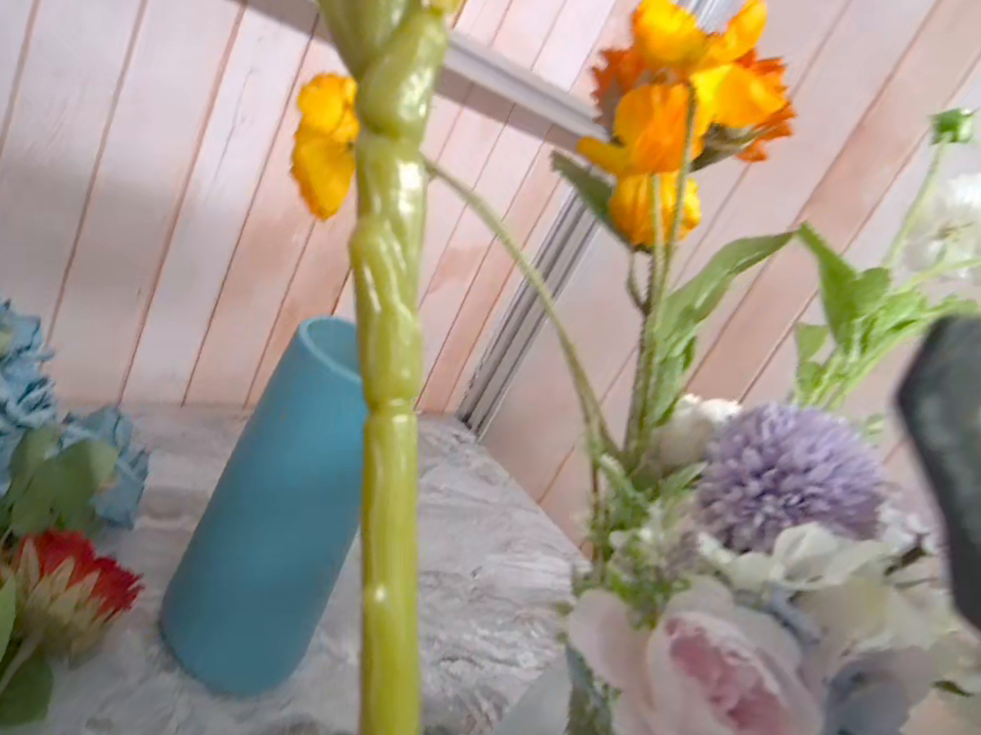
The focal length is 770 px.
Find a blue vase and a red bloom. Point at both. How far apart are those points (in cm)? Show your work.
Blue vase: pixel (276, 530), depth ≈ 43.3 cm
Red bloom: pixel (79, 587), depth ≈ 41.4 cm
Offset in the image plane ≈ 10.6 cm
Depth offset = 43.3 - 41.4 = 1.9 cm
Straight-line distance = √(offset in the image plane² + depth offset²) = √(10.6² + 1.9²) = 10.8 cm
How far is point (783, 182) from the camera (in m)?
0.791
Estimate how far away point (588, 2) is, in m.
0.787
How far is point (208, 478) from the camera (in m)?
0.644
